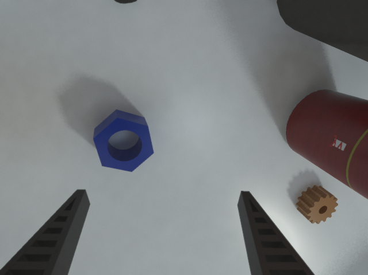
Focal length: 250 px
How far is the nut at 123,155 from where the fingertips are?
About 6.7 centimeters.
